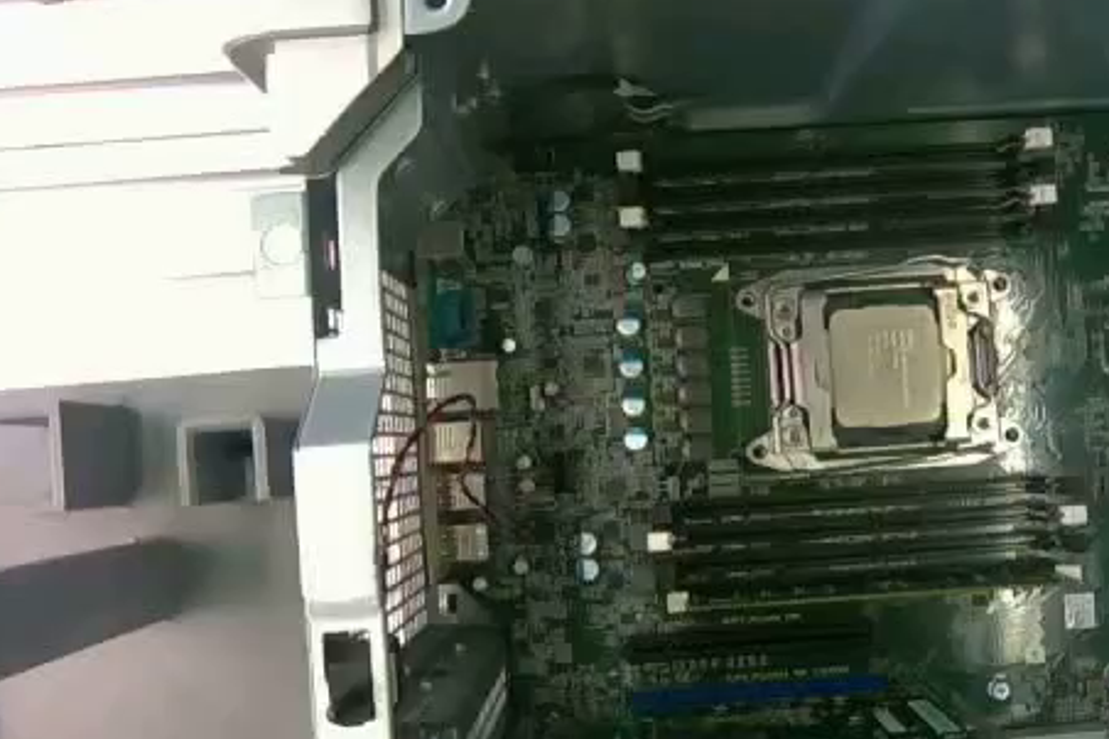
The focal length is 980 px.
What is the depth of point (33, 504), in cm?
36.1
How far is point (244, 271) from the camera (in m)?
0.37
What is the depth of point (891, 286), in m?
0.35
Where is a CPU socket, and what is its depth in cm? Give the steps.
Location: (879, 352)
Edge pixels: (768, 372), (996, 358)
Span in the image = √((996 - 768)² + (372 - 358)²) = 228 px
Actual span ≈ 8.4 cm
Distance from the camera = focal length × actual span / span in the image = 980 × 8.4 / 228 = 36.1 cm
